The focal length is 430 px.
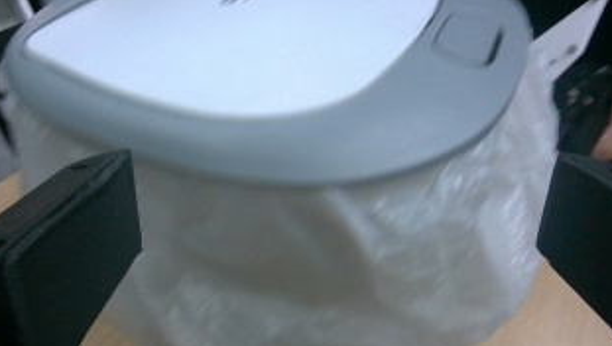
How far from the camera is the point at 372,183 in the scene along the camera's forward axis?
0.125 meters

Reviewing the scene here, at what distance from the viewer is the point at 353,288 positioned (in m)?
0.144

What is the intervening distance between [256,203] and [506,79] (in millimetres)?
98

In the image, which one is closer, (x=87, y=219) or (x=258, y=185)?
(x=87, y=219)

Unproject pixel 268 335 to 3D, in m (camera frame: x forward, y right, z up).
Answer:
(0.163, -0.014, -0.061)

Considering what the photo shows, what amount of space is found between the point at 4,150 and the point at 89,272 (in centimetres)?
178.1

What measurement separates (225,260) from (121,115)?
0.198 feet

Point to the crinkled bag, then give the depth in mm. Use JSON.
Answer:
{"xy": [325, 280], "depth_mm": 144}

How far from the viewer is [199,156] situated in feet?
0.420

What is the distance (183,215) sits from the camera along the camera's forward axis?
0.143 meters

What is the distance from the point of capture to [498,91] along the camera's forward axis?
0.146 m

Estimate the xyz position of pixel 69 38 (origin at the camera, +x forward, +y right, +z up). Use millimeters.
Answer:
(171, -97, 55)

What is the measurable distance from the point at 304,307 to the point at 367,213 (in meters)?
0.050

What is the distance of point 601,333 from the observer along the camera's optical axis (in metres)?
0.320

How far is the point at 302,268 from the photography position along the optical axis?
0.467ft

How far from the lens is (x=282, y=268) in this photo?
5.69 inches

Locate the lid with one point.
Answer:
(256, 36)

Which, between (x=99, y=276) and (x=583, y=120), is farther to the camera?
(x=583, y=120)

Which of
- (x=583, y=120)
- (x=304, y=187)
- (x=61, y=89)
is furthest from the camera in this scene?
(x=583, y=120)
